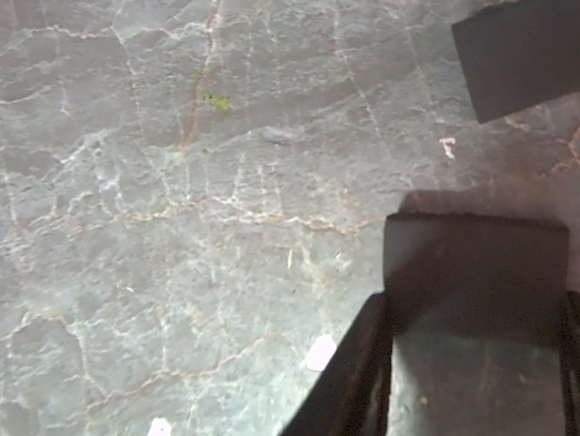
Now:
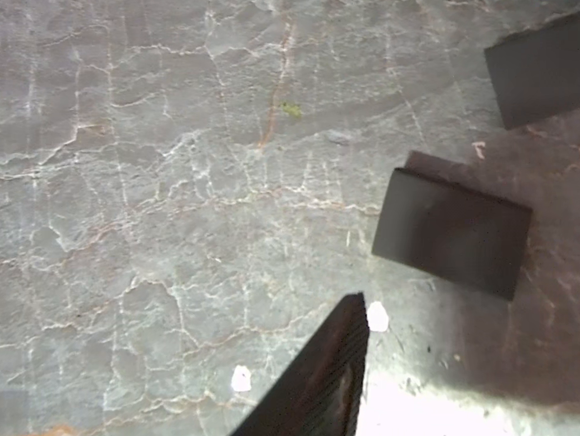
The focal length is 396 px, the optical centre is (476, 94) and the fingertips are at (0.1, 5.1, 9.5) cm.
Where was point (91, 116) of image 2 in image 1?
out of view
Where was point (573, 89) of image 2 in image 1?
[561, 70]
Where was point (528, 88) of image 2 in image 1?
[505, 70]
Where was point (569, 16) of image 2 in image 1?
out of view
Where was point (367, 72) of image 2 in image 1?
[311, 55]
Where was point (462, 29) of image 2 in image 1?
[426, 2]
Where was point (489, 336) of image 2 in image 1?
[462, 374]
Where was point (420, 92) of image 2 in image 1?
[376, 79]
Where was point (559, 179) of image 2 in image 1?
[545, 181]
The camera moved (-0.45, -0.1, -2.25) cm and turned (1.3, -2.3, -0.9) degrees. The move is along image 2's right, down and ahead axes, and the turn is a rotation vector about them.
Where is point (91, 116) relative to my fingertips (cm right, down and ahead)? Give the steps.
Same point in image 1: out of view, so can't triangulate
Estimated depth ~ 15.0 cm
Right of the camera = (x - centre x) * depth / focal length = (91 - 476) * 15.0 / 396 = -14.6 cm
Down from the camera = (y - centre y) * depth / focal length = (116 - 94) * 15.0 / 396 = 0.8 cm
From the fingertips = (right, down, depth) - fingertips = (-14.6, 0.8, 15.0) - (0.1, 5.1, 9.5) = (-14.7, -4.3, 5.5) cm
Between the fingers? no
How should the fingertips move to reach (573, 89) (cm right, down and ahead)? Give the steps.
Same point in image 1: (561, 70)
Lens distortion: small
With the camera's turn undone = (561, 70) rotated by (-1.3, 2.3, 0.9) degrees = (578, 80)
Disparity in y = 80 - 89 = -9 px, too small to triangulate
Estimated depth ~ 11.8 cm
Right of the camera = (x - centre x) * depth / focal length = (573 - 476) * 11.8 / 396 = 2.9 cm
Down from the camera = (y - centre y) * depth / focal length = (89 - 94) * 11.8 / 396 = -0.1 cm
From the fingertips = (right, down, depth) - fingertips = (2.9, -0.1, 11.8) - (0.1, 5.1, 9.5) = (2.8, -5.2, 2.3) cm
Between the fingers? no
